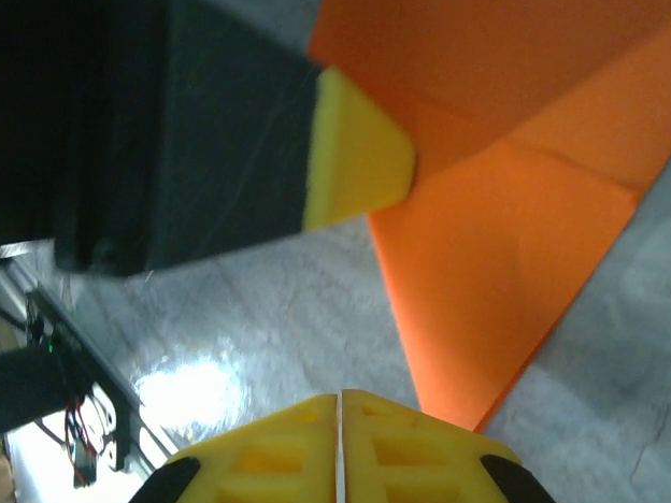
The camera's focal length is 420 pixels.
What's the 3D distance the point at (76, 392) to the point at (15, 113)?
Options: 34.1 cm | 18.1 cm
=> 34.1 cm
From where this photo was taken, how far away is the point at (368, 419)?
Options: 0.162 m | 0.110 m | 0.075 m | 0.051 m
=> 0.075 m
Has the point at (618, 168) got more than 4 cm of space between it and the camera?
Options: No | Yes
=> Yes
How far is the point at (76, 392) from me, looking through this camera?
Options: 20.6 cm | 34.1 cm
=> 34.1 cm
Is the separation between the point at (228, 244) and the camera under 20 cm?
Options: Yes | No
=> Yes
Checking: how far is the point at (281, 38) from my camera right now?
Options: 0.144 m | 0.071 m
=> 0.144 m
